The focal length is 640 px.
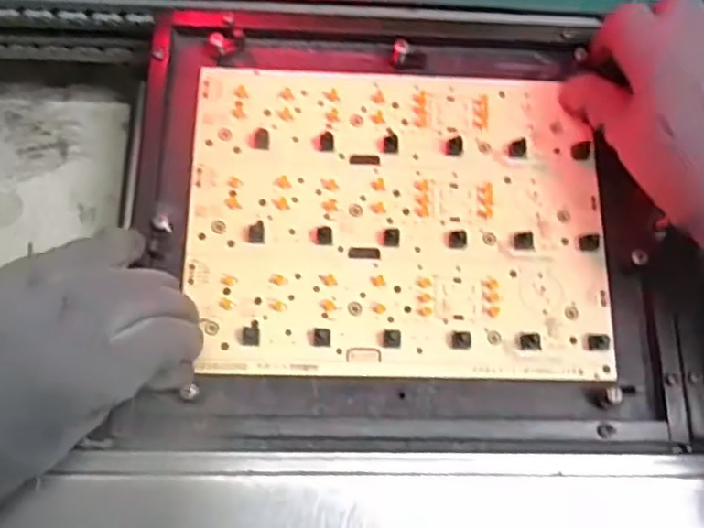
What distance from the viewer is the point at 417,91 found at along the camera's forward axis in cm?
36.3

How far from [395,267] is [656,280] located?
13.4 centimetres

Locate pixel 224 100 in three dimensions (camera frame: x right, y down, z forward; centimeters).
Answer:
(-7.0, -8.9, 35.6)

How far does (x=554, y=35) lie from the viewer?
0.367 metres

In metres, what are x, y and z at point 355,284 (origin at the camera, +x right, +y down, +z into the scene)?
(0.002, 0.010, 0.329)

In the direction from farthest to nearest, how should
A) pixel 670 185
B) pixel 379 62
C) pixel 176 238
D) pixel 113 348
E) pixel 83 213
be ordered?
pixel 83 213, pixel 379 62, pixel 176 238, pixel 670 185, pixel 113 348

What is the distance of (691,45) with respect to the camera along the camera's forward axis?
0.298 m

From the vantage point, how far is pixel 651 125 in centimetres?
30.4

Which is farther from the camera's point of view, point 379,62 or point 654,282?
point 379,62

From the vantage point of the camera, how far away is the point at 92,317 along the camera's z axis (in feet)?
0.829

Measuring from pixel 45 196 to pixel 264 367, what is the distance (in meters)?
0.231

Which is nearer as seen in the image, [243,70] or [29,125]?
[243,70]

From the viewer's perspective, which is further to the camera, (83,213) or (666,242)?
(83,213)

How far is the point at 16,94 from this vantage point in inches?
18.14

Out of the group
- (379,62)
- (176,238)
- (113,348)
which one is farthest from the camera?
(379,62)

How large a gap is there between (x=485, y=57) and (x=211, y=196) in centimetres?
17.4

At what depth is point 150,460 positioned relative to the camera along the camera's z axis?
291mm

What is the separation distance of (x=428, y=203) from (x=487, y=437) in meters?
0.124

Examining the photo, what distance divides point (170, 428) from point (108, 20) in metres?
0.236

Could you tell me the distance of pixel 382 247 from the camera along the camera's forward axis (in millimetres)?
336

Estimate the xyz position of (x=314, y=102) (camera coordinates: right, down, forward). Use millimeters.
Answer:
(-21, -89, 359)

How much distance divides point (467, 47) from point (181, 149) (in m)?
0.170

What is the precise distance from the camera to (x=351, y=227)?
0.339 metres
